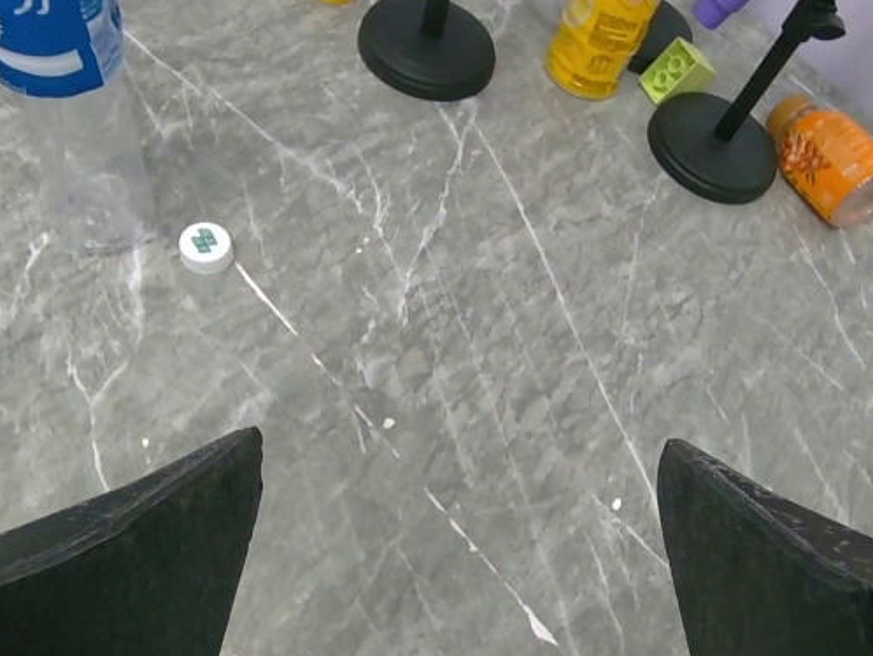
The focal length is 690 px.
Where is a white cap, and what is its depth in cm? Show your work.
Location: (205, 242)
Opposite edges: (179, 248), (232, 248)
Apparent size = 232 - 179 = 53 px
Actual size ≈ 3.0 cm
Depth = focal length · actual size / apparent size = 690 · 3.0 / 53 = 39.1 cm
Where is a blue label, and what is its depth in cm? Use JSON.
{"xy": [42, 9], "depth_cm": 27.0}
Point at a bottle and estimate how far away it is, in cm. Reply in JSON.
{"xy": [833, 162], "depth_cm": 54.5}
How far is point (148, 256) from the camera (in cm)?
40.5
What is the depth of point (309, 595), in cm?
34.1
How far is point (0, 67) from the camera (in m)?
0.291
